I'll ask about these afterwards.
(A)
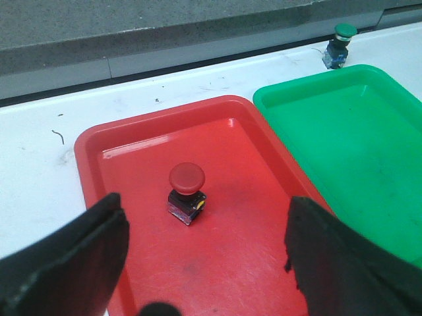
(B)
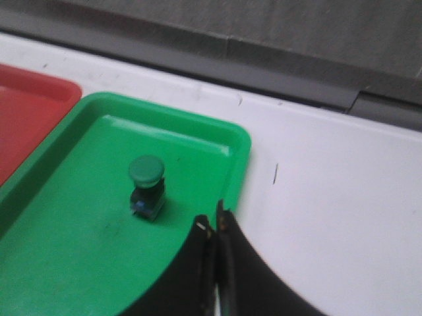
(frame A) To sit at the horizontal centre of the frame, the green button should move left.
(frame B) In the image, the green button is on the left.
